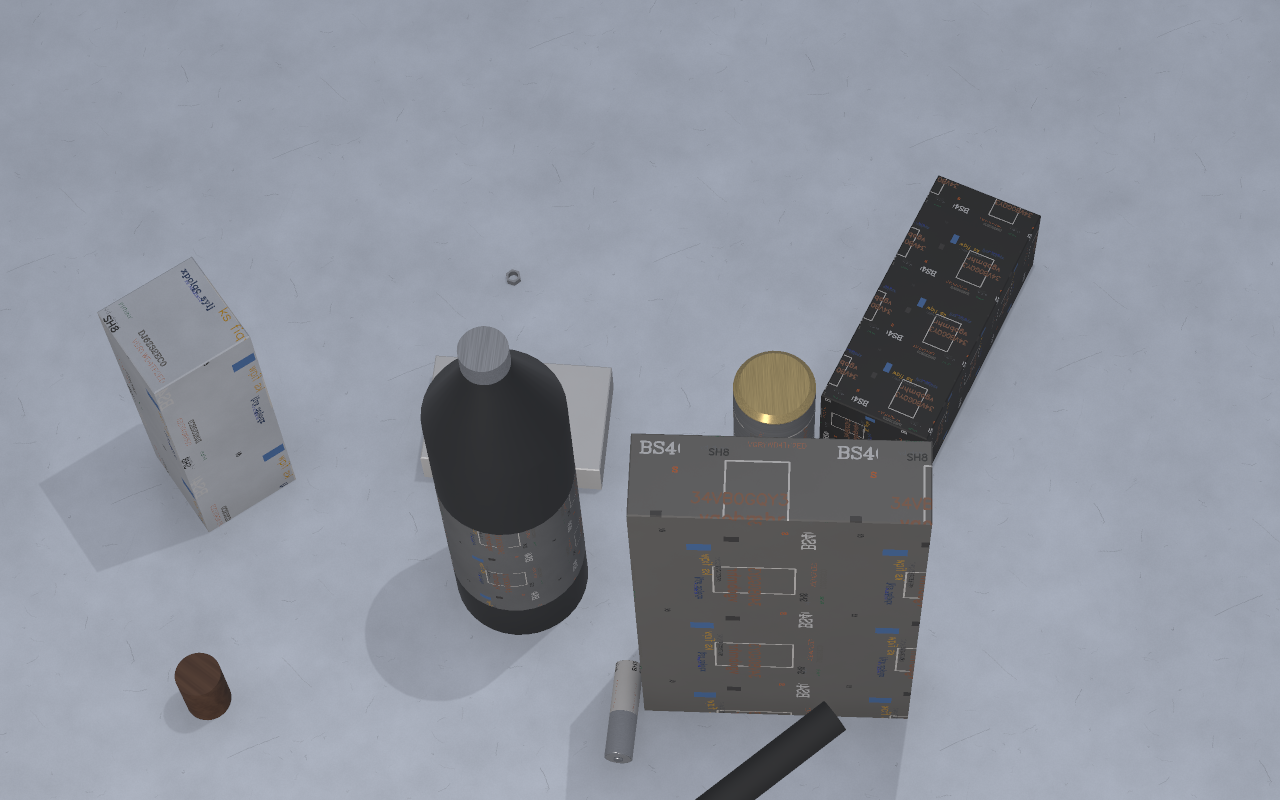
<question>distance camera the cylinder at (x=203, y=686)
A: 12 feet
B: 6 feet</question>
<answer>B</answer>
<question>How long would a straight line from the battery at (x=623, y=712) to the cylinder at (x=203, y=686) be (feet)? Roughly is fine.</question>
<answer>1 foot</answer>
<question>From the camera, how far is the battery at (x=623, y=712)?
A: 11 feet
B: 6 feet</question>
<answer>B</answer>
